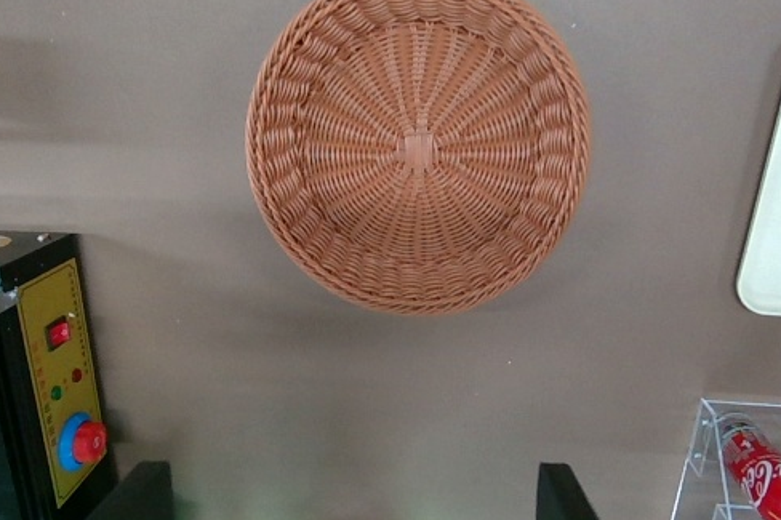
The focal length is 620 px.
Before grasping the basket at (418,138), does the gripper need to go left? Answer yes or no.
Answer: no
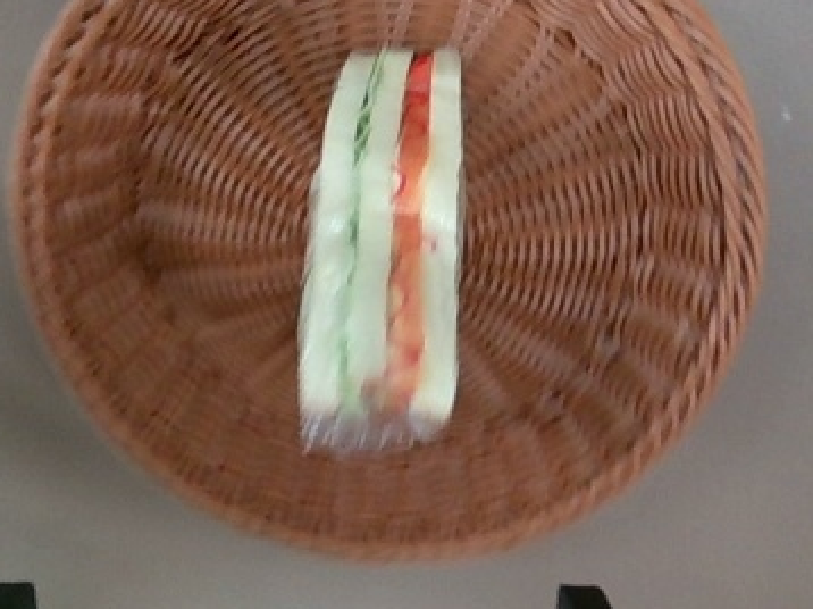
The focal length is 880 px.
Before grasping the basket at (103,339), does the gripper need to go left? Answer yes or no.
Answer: yes
